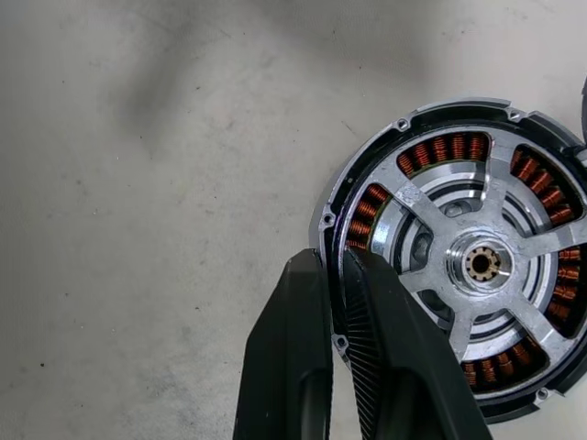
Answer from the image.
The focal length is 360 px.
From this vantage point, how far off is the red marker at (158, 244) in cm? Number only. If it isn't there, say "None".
None
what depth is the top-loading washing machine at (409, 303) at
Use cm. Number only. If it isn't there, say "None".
None
Work out which of the spoked rotor at (481, 266) and pixel (157, 246) is closer to the camera. If it isn't there, say "None".
spoked rotor at (481, 266)
Where in the image can you see the motor housing? If it isn't there, say "None".
(443, 148)
